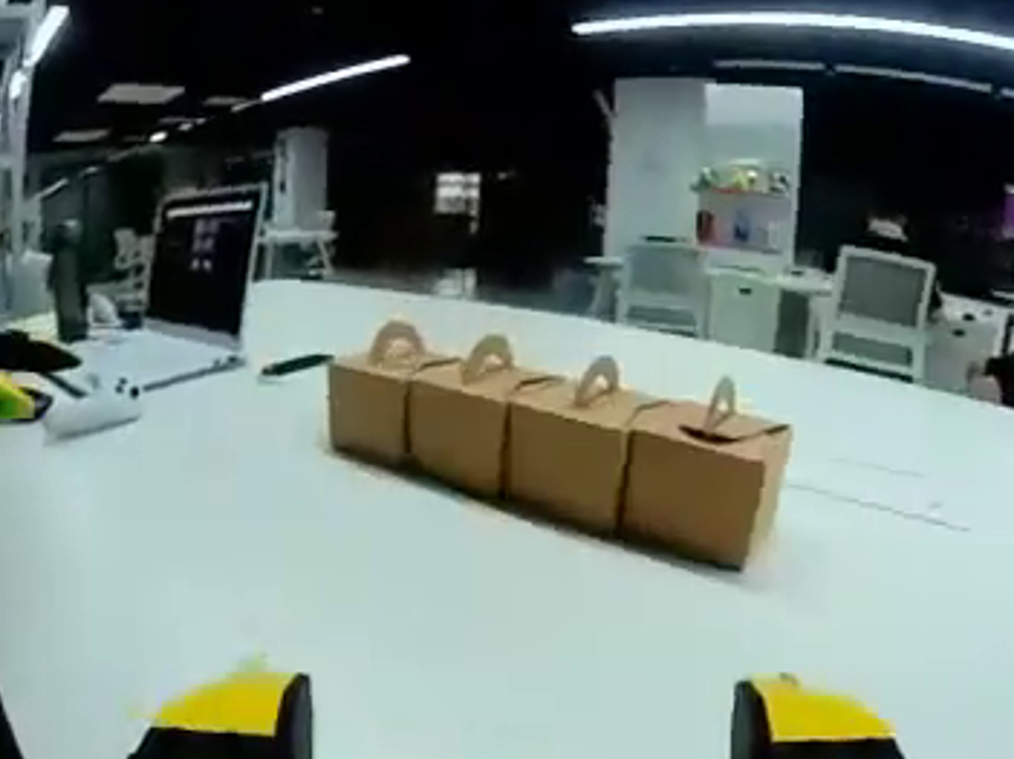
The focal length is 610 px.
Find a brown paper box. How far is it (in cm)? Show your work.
Pixel: (570, 425)
Edges: (550, 515), (592, 365)
Size in the image = sqrt((592 - 550)**2 + (515 - 365)**2) = 156 px
Physical size ~ 11.7 cm
Distance from the camera = focal length * physical size / size in the image = 610 * 11.7 / 156 = 45.8 cm
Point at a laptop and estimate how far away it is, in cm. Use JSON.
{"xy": [203, 258], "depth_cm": 86.5}
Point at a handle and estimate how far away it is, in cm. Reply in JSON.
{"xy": [492, 353], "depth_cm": 50.9}
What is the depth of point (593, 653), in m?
0.307
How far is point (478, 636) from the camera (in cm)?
31.9
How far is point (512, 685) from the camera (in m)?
0.282
